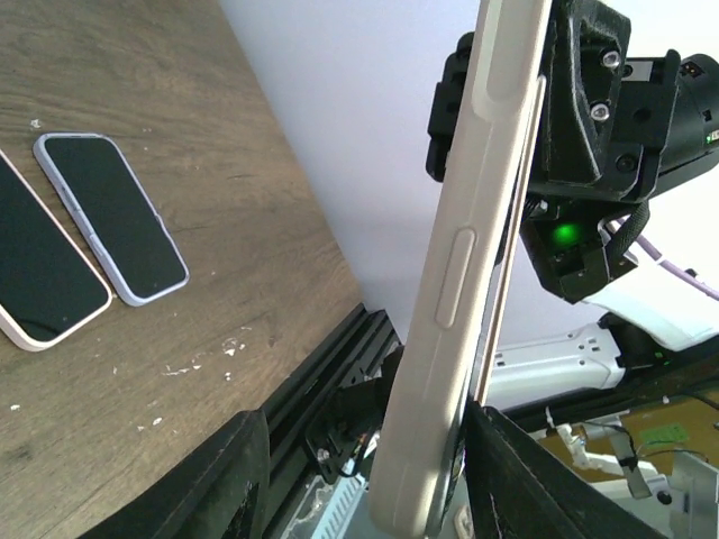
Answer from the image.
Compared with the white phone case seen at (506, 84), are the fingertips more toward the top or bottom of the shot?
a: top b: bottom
b
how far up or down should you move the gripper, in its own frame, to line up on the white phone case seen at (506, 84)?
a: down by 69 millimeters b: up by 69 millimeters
b
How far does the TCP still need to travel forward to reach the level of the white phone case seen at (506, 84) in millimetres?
18 millimeters.
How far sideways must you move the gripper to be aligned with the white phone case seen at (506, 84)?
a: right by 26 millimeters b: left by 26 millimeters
a
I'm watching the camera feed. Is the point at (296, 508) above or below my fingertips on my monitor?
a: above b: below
b
